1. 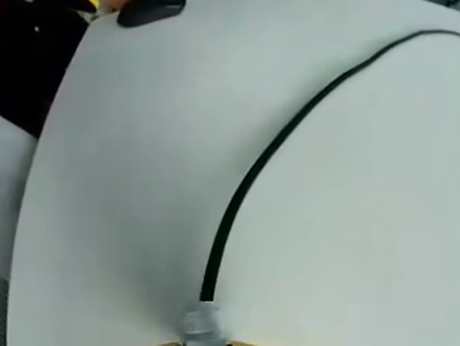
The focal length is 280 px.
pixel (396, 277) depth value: 13 cm
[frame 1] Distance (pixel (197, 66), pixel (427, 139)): 21 cm
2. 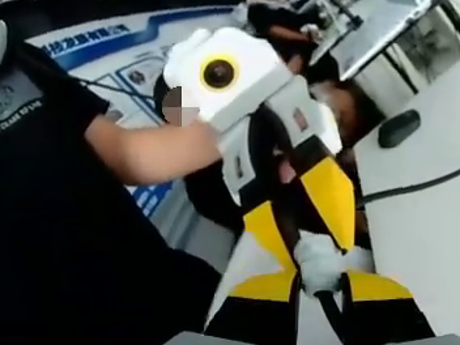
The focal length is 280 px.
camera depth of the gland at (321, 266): 11 cm
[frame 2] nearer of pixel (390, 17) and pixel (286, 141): Pixel (286, 141)
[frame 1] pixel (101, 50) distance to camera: 31 cm
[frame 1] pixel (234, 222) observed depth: 15 cm
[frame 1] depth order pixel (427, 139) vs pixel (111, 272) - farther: Pixel (427, 139)
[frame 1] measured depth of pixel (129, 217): 16 cm
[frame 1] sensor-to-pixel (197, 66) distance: 25 cm
